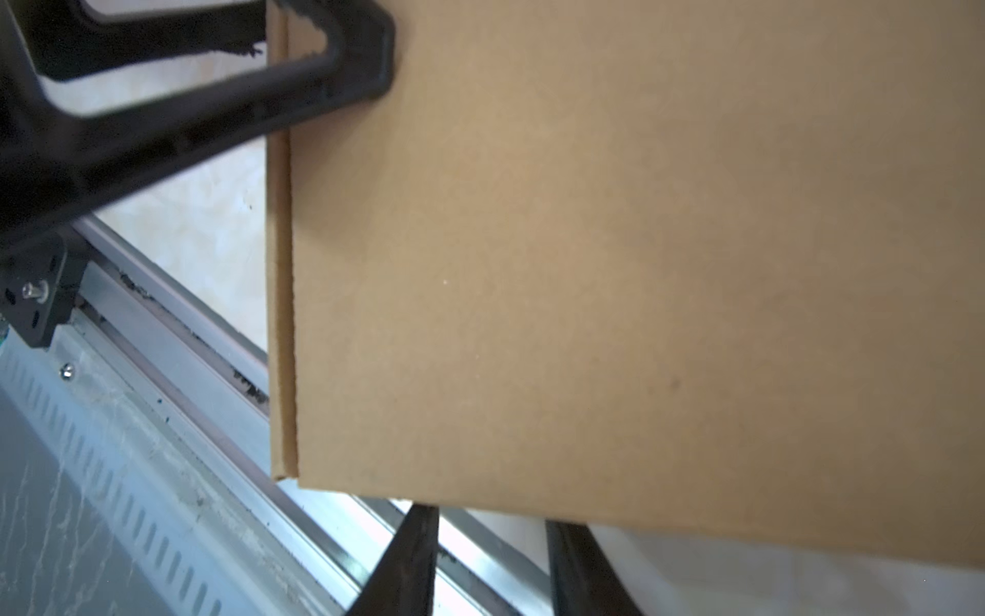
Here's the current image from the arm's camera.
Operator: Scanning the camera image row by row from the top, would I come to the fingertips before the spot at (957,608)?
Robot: Yes.
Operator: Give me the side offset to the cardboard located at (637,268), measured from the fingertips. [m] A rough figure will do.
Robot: Right by 0.03 m.
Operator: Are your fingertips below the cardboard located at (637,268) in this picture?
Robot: Yes.
